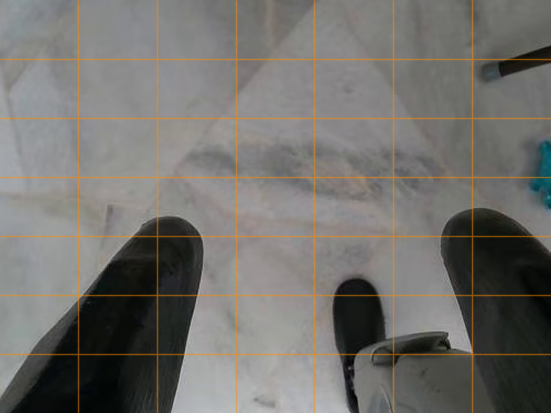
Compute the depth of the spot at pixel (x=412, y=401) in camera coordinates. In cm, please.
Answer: 24.3 cm
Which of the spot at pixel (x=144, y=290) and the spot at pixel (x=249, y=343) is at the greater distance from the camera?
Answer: the spot at pixel (x=249, y=343)
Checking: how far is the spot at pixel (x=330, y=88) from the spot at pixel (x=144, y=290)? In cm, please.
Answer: 64.1 cm
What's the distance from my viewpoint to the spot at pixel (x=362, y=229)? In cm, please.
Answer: 64.1 cm
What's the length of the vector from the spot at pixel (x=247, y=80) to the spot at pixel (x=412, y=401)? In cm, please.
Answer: 55.7 cm
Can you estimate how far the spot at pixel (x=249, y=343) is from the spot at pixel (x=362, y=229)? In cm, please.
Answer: 23.3 cm
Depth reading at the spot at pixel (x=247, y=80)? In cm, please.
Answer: 69.6 cm
